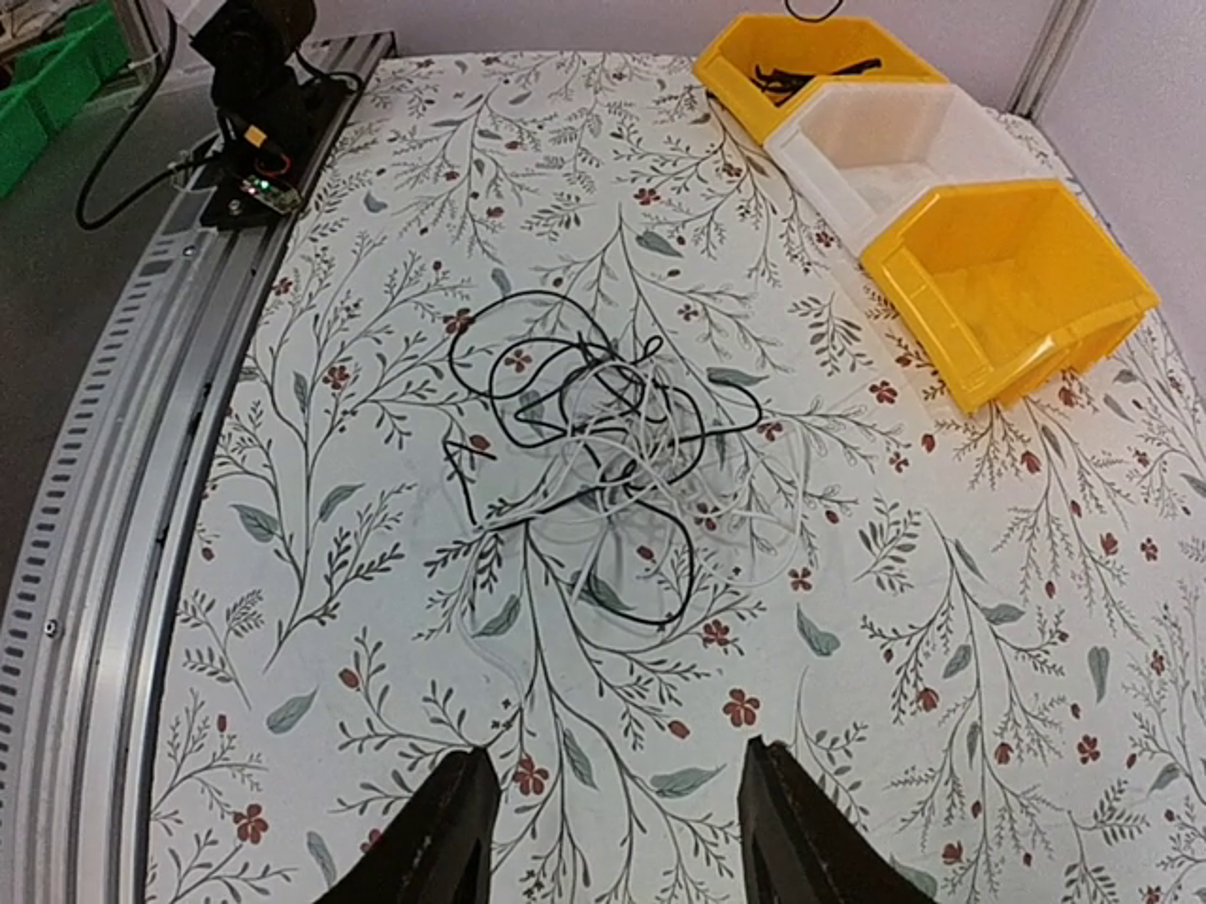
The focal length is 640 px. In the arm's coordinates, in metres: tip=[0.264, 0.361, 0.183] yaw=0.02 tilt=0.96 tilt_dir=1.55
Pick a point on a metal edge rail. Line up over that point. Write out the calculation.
Metal edge rail: pixel (85, 631)
Spot straight below the gripper: (589, 779)
Gap right in the picture ≈ -0.269 m
Gap up in the picture ≈ 0.044 m
Picture right, in the arm's axes = (cos(yaw), sin(yaw)) = (cos(0.02), sin(0.02)) = (1.000, 0.020)
Picture up, in the arm's axes = (-sin(yaw), cos(yaw)) = (-0.020, 1.000)
Move = gap right × picture right + gap up × picture up = -0.269 × (1.000, 0.020) + 0.044 × (-0.020, 1.000) = (-0.270, 0.039) m
Goal = tip + move = (0.264, 0.361) + (-0.270, 0.039) = (-0.006, 0.400) m
Distance to move = √((-0.270)² + 0.039²) = 0.273 m
Lined up already (within 0.02 m)? 0.273 ≥ 0.02, so no
